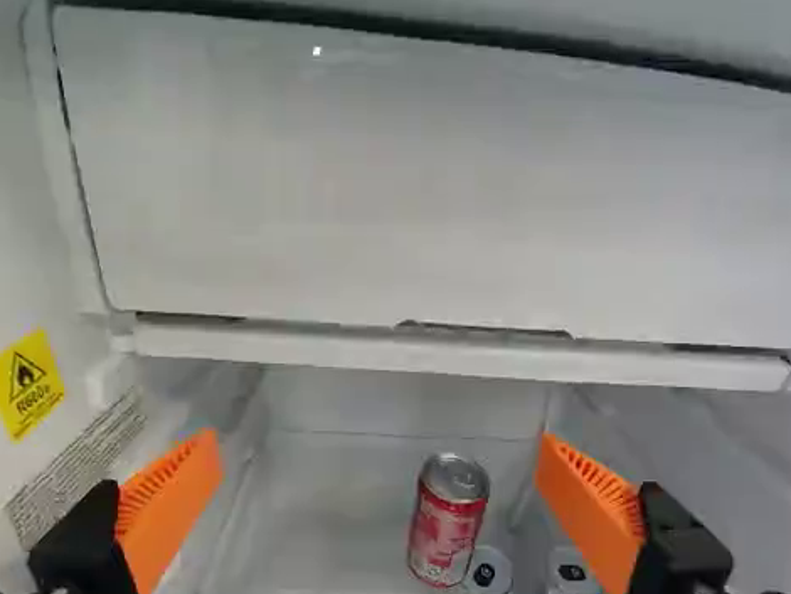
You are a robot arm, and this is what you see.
Q: I need the width of the red can.
(A) 2.8 centimetres
(B) 5.3 centimetres
A: B
